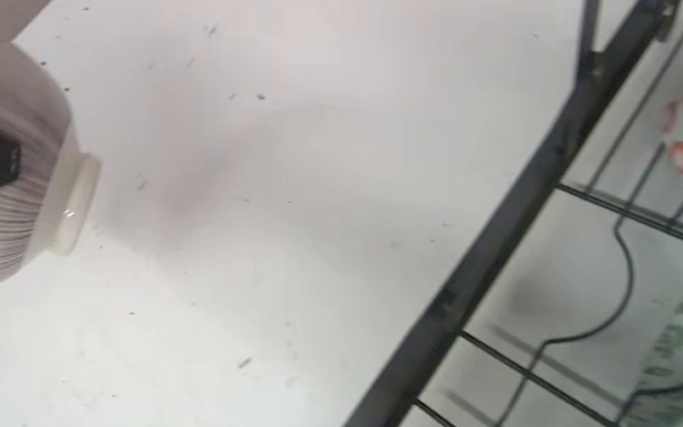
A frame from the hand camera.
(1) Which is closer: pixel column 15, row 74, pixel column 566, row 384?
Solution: pixel column 15, row 74
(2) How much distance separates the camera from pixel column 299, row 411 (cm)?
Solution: 30.7
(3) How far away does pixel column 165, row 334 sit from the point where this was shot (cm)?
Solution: 34.1
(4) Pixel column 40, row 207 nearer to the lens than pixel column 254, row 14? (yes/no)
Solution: yes
